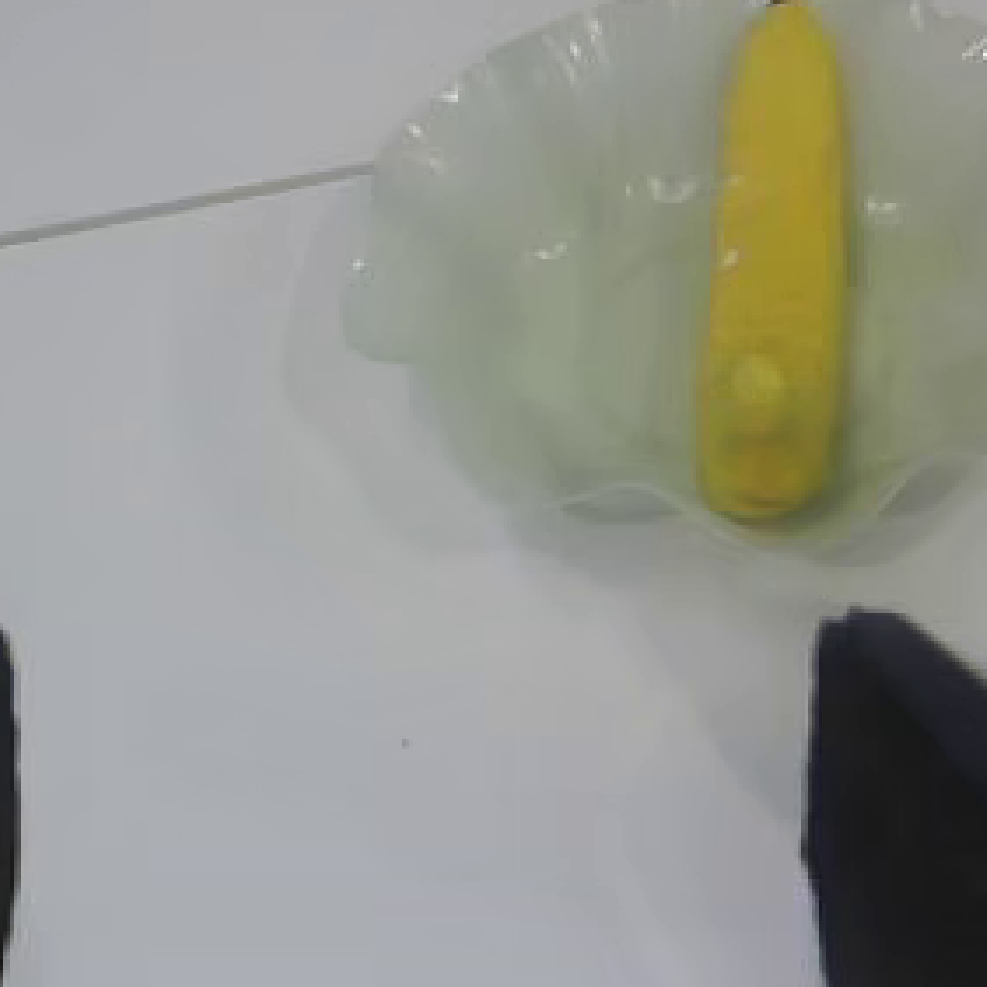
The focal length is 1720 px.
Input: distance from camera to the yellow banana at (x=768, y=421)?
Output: 39.4 cm
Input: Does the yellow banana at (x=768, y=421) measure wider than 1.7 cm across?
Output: yes
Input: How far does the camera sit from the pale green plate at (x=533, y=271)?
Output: 53.7 cm
